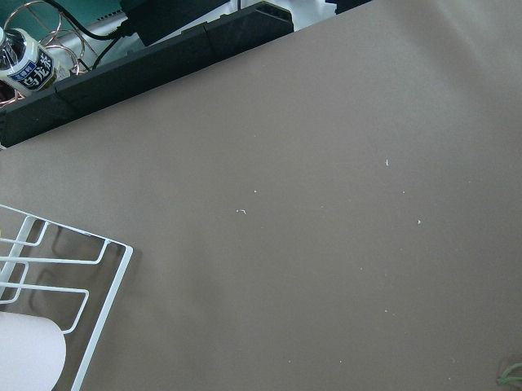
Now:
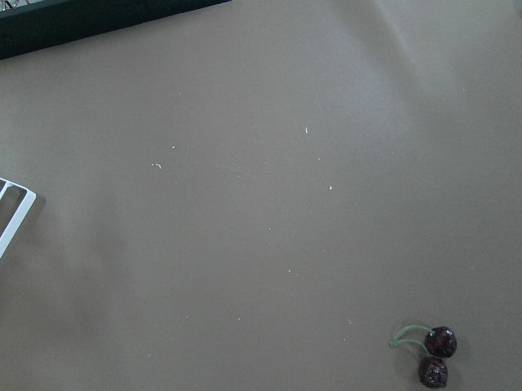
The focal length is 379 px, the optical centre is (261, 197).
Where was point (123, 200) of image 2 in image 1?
[214, 248]
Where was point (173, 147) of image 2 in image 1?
[255, 190]
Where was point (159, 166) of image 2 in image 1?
[244, 212]
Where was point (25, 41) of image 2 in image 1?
[103, 98]
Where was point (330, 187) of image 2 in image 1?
[419, 221]
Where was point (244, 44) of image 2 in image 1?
[312, 76]
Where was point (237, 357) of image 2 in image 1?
out of view
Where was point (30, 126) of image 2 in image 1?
[118, 181]
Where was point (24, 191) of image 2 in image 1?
[123, 246]
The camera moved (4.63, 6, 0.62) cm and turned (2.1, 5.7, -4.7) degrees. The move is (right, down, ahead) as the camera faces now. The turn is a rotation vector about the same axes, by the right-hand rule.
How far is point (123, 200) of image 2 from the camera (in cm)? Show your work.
Same point in image 1: (214, 248)
Lens distortion: small
Corrected for the turn = (214, 248) rotated by (-2.1, -5.7, 4.7) degrees = (170, 258)
Disparity in y = 258 − 200 = 58 px
Pixels from centre = 258 − 197 = 61 px
Depth = (focal length × move down − pixels from centre × move ahead) ÷ disparity = (379 × 6 − 61 × 0.62) ÷ 58 = (2274 − 37.82) ÷ 58 = 2236.18 ÷ 58 = 38.6 cm
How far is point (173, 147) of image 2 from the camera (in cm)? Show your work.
Same point in image 1: (255, 190)
Lens distortion: small
Corrected for the turn = (255, 190) rotated by (-2.1, -5.7, 4.7) degrees = (217, 202)
Disparity in y = 202 − 147 = 55 px
Pixels from centre = 202 − 197 = 5 px
Depth = (focal length × move down − pixels from centre × move ahead) ÷ disparity = (379 × 6 − 5 × 0.62) ÷ 55 = (2274 − 3.1) ÷ 55 = 2270.9 ÷ 55 = 41.3 cm
